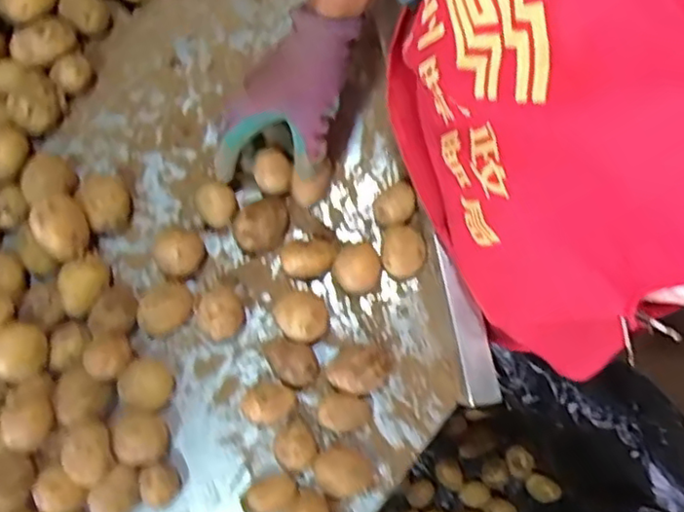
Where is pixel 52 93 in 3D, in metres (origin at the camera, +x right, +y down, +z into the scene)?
(-0.250, -0.140, 0.551)

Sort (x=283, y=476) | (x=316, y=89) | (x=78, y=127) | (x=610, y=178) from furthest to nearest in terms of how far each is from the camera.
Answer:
(x=78, y=127)
(x=283, y=476)
(x=316, y=89)
(x=610, y=178)

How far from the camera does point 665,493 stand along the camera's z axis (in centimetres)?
61.1

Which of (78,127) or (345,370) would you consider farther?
(78,127)

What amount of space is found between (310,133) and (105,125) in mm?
212

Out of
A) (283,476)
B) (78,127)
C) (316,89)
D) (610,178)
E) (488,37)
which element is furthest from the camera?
(78,127)

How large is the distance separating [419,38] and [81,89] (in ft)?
1.085

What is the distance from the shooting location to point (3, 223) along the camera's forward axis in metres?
0.535

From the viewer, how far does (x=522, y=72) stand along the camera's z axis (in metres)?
0.261

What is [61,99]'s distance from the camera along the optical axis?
557 millimetres

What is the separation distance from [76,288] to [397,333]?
268 millimetres

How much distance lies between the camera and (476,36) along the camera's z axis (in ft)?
0.982

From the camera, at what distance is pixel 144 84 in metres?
0.584

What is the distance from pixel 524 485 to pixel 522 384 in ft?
0.960

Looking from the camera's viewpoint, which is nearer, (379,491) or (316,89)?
(316,89)

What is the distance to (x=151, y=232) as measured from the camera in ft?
1.887

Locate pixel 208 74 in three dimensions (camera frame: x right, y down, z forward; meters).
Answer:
(-0.124, -0.169, 0.594)

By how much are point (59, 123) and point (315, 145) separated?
0.798ft

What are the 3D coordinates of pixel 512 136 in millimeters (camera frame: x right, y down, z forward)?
(78, -55, 295)

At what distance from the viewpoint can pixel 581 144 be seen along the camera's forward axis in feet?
0.818

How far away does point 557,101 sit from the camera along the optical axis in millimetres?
245

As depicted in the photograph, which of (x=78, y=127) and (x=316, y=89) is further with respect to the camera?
(x=78, y=127)

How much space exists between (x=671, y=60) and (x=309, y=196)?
1.223 ft
